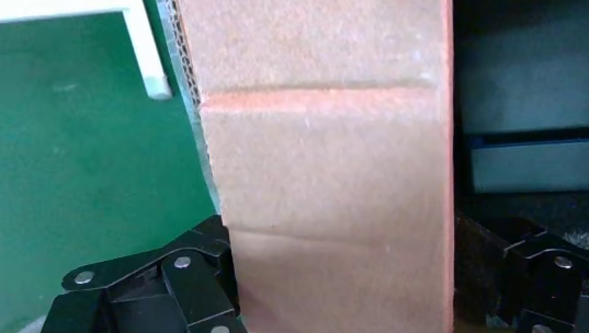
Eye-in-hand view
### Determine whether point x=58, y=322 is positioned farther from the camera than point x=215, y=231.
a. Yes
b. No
b.

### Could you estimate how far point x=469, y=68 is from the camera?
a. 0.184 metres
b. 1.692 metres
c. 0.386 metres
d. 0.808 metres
c.

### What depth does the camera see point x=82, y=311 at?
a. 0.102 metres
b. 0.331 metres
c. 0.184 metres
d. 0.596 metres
a.

